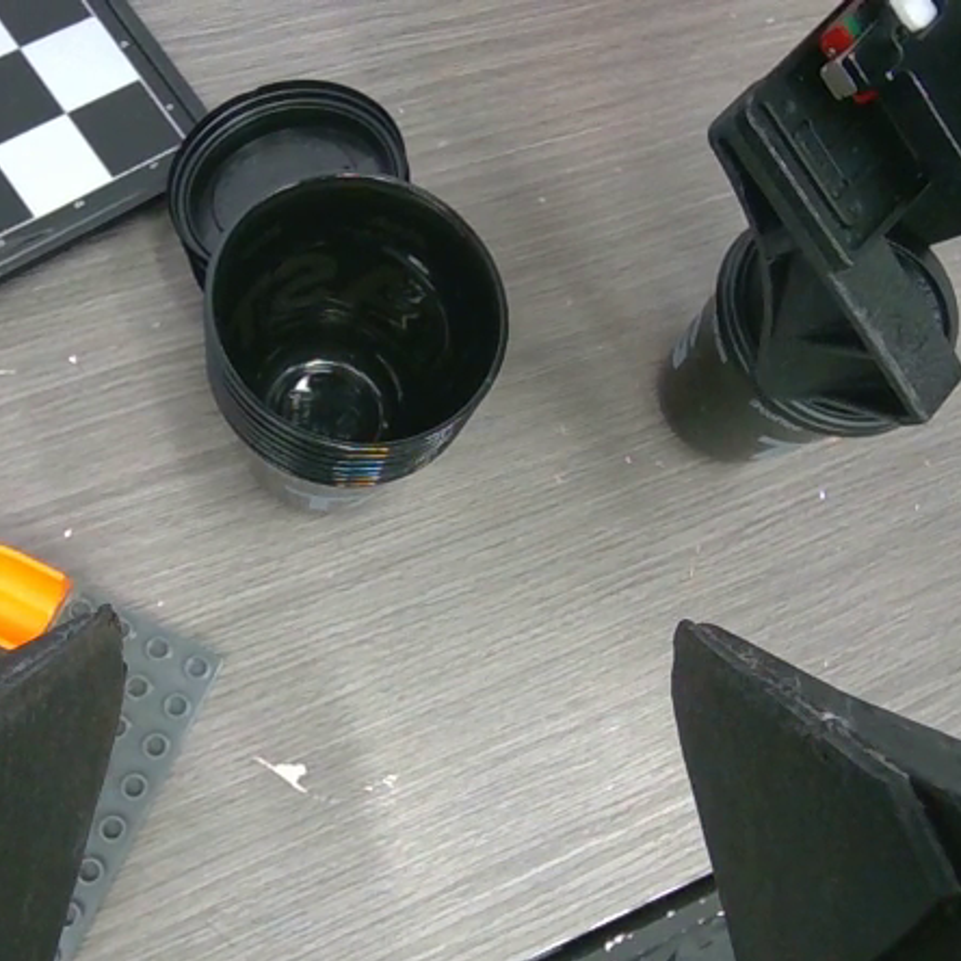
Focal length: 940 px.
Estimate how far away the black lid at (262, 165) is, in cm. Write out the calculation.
Real size ~ 9.1 cm
Edges: (170, 211), (382, 108)
Size in pixels = sqrt((382 - 170)**2 + (211 - 108)**2) = 236 px
Depth = focal length * real size / size in pixels = 940 * 9.1 / 236 = 36.2 cm
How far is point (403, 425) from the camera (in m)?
0.347
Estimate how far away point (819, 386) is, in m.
0.310
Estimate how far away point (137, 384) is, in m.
0.385
